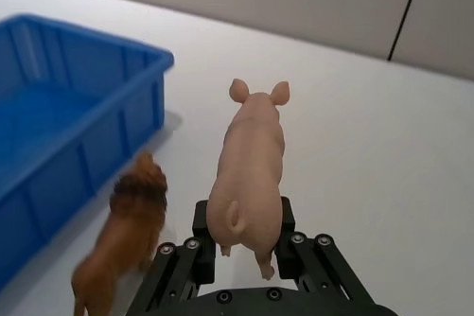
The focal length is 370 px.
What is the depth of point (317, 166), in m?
0.33
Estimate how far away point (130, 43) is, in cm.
34.0
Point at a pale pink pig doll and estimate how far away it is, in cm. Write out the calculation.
Position in the image: (251, 157)
Edge pixels: (217, 177), (280, 180)
Span in the image = √((280 − 217)² + (180 − 177)²) = 63 px
Real span ≈ 2.7 cm
Depth = focal length × real span / span in the image = 370 × 2.7 / 63 = 15.9 cm
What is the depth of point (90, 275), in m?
0.18
